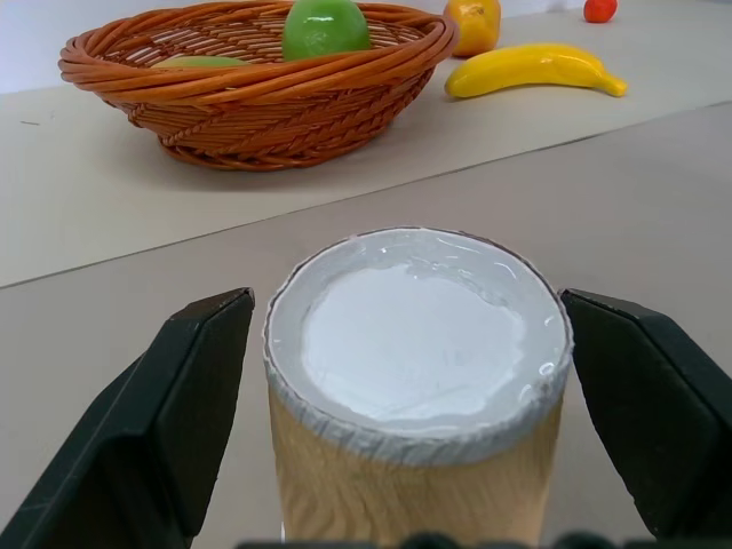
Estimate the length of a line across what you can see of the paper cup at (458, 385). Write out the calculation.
Actual size ≈ 4.5 cm
Opposite edges: (270, 388), (564, 384)
Apparent size = √((564 - 270)² + (388 - 384)²) = 294 px
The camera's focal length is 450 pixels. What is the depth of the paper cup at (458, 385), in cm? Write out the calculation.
Distance from the camera = focal length · actual size / apparent size = 450 · 4.5 / 294 = 6.9 cm
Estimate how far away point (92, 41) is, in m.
0.328
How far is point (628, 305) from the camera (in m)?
0.081
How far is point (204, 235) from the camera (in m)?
0.251
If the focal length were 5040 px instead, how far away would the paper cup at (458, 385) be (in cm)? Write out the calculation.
Distance from the camera = focal length · actual size / apparent size = 5040 · 4.5 / 294 = 77.1 cm
